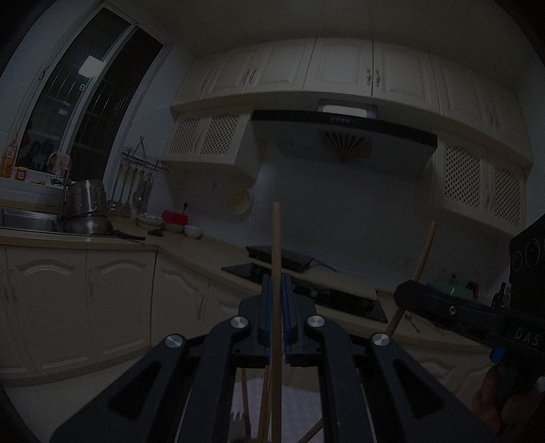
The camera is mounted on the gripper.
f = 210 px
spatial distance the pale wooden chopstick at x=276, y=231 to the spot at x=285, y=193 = 1.27 m
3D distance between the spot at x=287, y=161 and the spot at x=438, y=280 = 1.21 m
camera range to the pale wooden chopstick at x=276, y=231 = 0.15 m
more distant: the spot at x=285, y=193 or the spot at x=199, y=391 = The spot at x=285, y=193
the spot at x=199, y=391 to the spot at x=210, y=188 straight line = 1.70 m
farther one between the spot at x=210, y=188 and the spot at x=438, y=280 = The spot at x=210, y=188
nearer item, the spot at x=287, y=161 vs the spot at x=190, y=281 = The spot at x=190, y=281
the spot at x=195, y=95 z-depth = 1.25 m
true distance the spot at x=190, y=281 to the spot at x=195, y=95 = 1.30 m
